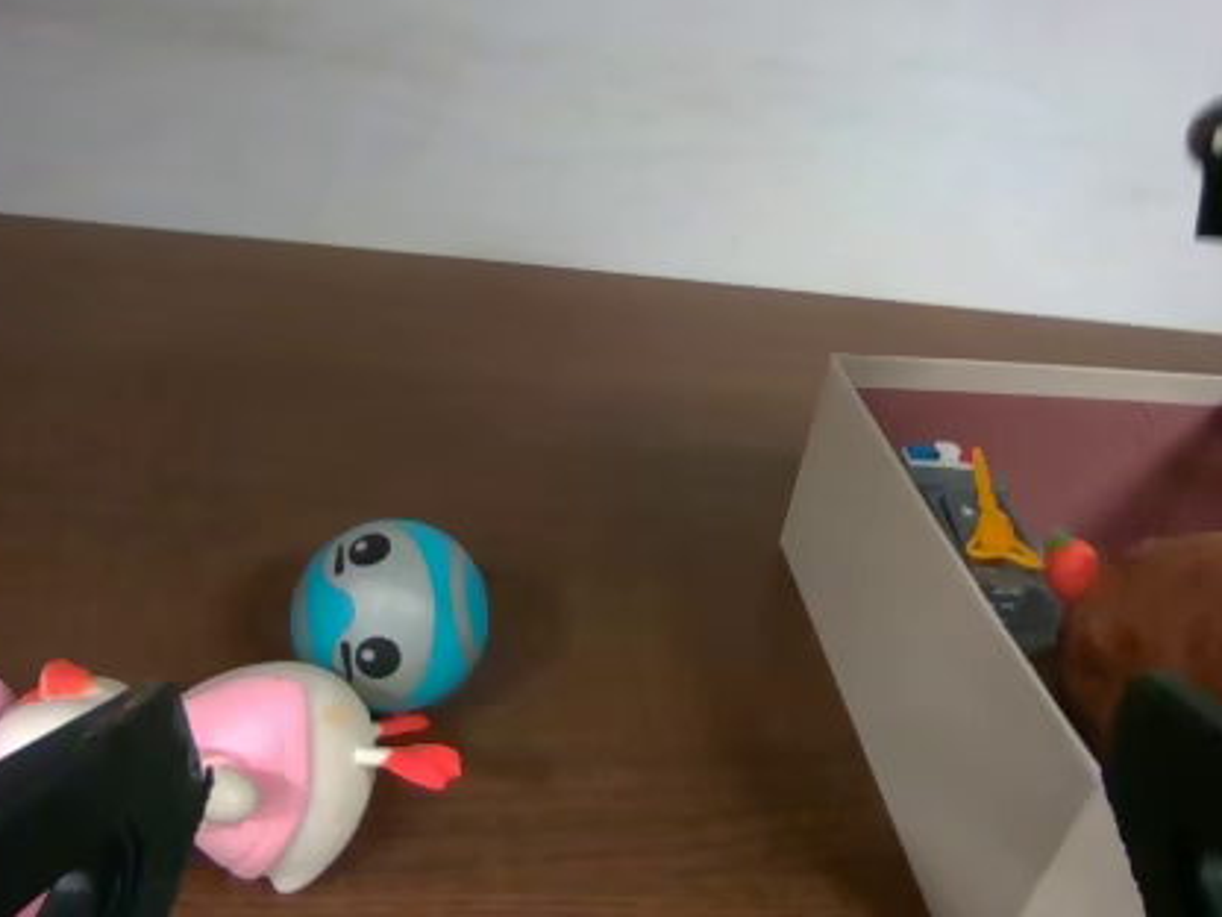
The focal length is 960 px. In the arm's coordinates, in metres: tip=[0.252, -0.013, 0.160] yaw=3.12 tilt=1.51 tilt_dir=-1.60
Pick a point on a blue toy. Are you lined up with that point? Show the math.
Blue toy: at (395, 606)
Spot straight below the gripper: below the image
Gap right in the image: about -0.059 m
Gap up in the image: about 0.139 m
Image right, in the arm's axes = (cos(yaw), sin(yaw)) = (cos(3.12), sin(3.12)) = (-1.000, 0.022)
Image up, in the arm's axes = (-sin(yaw), cos(yaw)) = (-0.022, -1.000)
Move = gap right * image right + gap up * image up = -0.059 * (-1.000, 0.022) + 0.139 * (-0.022, -1.000) = (0.056, -0.140) m
New position = tip + move = (0.252, -0.013) + (0.056, -0.140) = (0.308, -0.153) m
Distance to move = sqrt(0.056^2 + (-0.140)^2) = 0.151 m
Lined up (within 0.02 m)? 0.151 >= 0.02, so no
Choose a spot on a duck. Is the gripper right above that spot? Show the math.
Duck: at (280, 759)
Spot straight below the gripper: below the image
Gap right in the image: about -0.075 m
Gap up in the image: about 0.090 m
Image right, in the arm's axes = (cos(yaw), sin(yaw)) = (cos(3.12), sin(3.12)) = (-1.000, 0.022)
Image up, in the arm's axes = (-sin(yaw), cos(yaw)) = (-0.022, -1.000)
Move = gap right * image right + gap up * image up = -0.075 * (-1.000, 0.022) + 0.090 * (-0.022, -1.000) = (0.073, -0.092) m
New position = tip + move = (0.252, -0.013) + (0.073, -0.092) = (0.325, -0.105) m
Distance to move = sqrt(0.073^2 + (-0.092)^2) = 0.117 m
Lined up (within 0.02 m)? 0.117 >= 0.02, so no
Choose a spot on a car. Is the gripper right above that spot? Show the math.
Car: at (985, 521)
Spot straight below the gripper: below the image
Gap right in the image: about 0.135 m
Gap up in the image: about 0.212 m
Image right, in the arm's axes = (cos(yaw), sin(yaw)) = (cos(3.12), sin(3.12)) = (-1.000, 0.022)
Image up, in the arm's axes = (-sin(yaw), cos(yaw)) = (-0.022, -1.000)
Move = gap right * image right + gap up * image up = 0.135 * (-1.000, 0.022) + 0.212 * (-0.022, -1.000) = (-0.140, -0.209) m
New position = tip + move = (0.252, -0.013) + (-0.140, -0.209) = (0.112, -0.222) m
Distance to move = sqrt((-0.140)^2 + (-0.209)^2) = 0.252 m
Lined up (within 0.02 m)? 0.252 >= 0.02, so no
